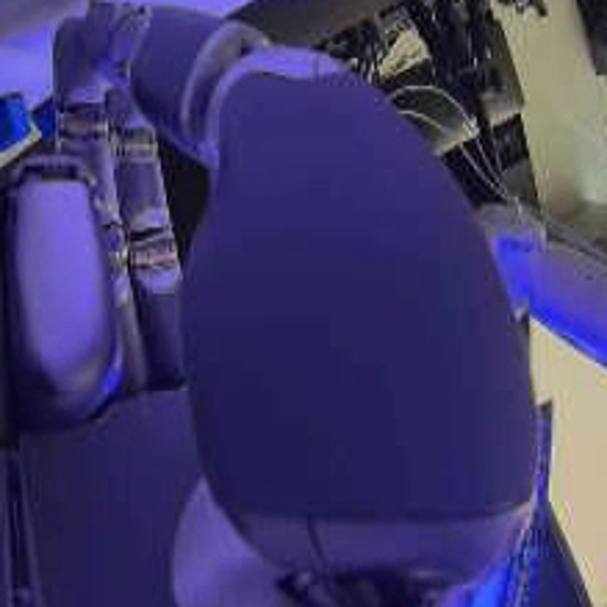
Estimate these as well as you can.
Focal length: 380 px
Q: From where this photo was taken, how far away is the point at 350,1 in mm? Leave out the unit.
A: 371
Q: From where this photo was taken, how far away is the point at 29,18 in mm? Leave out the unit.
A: 86
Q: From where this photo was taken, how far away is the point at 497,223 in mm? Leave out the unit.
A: 479
